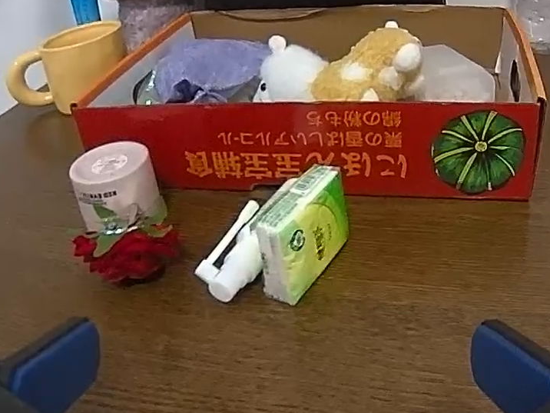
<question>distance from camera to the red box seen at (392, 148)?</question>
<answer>35.9cm</answer>
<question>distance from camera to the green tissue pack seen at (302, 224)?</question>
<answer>29.5cm</answer>
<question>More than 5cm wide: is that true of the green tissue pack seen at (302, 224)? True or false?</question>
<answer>true</answer>
